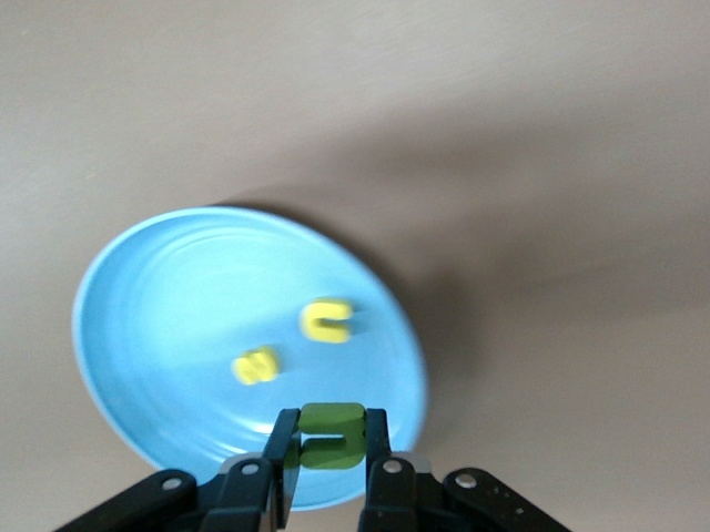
Looking at the spot at pixel (274,87) and the blue plate @ (145,333), the one further back is the blue plate @ (145,333).
The camera's distance to the spot at pixel (575,390) is greater than its distance to the spot at pixel (429,133) by 39 mm.
The distance between the lens and the spot at pixel (292,264) is 220 mm.
